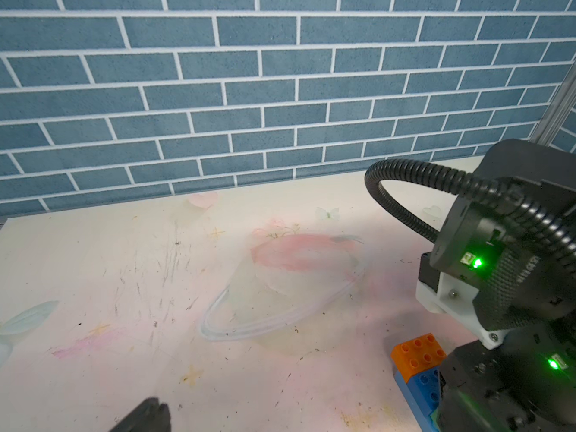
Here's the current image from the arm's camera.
Should you shift left or right to be lined up with the orange brick?

Right.

Looking down the gripper's axis, how far ahead of the tips is the orange brick?

About 15.2 cm.

